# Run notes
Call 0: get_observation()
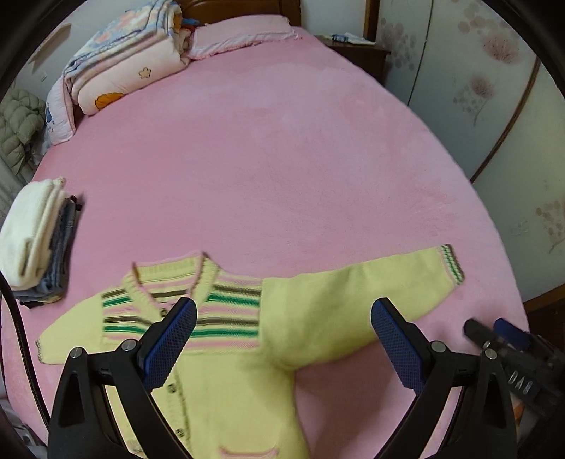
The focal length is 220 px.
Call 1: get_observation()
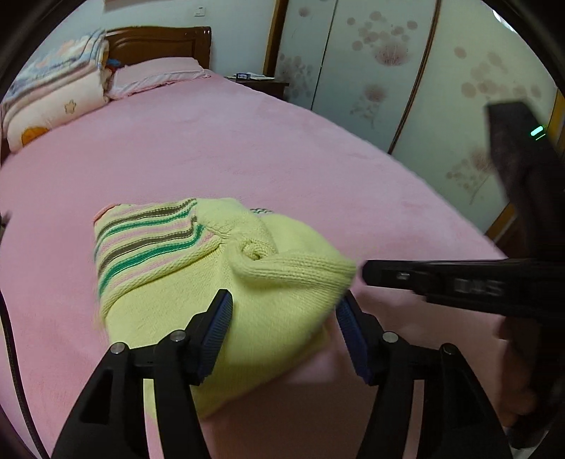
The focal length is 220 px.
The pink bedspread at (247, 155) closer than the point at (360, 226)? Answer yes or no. No.
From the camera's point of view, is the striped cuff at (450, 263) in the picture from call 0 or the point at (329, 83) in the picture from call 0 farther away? The point at (329, 83) in the picture from call 0.
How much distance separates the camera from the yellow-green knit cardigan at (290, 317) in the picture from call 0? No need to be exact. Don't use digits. Ten inches.
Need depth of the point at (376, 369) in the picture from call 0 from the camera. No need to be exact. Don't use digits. Nine inches.
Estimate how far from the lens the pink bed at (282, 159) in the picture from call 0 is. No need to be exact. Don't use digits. Fifteen inches.
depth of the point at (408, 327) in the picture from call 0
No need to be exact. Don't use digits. Three inches.
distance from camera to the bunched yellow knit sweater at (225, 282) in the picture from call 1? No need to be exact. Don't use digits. Five inches.
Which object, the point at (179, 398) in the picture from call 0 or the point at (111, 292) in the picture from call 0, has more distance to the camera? The point at (111, 292) in the picture from call 0.
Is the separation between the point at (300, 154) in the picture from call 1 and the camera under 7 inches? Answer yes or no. No.
